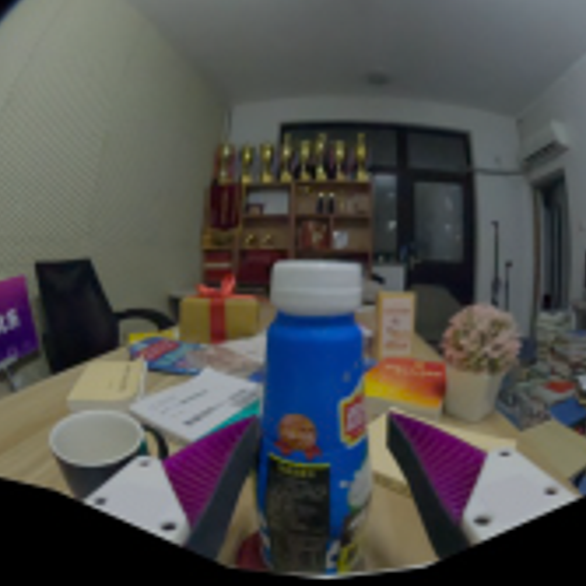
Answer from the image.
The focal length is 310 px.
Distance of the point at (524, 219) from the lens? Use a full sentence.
The distance from the camera to the point at (524, 219) comes out to 2.98 m.
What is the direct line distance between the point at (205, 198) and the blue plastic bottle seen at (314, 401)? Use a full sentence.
A straight line from the point at (205, 198) to the blue plastic bottle seen at (314, 401) would be 3.48 m long.
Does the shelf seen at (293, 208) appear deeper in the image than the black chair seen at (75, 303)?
Yep
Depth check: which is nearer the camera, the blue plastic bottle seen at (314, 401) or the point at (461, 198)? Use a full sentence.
Of the blue plastic bottle seen at (314, 401) and the point at (461, 198), nearest the camera position is the blue plastic bottle seen at (314, 401).
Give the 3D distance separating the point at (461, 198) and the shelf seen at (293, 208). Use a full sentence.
Measured point to point, the point at (461, 198) and the shelf seen at (293, 208) are 2.02 m apart.
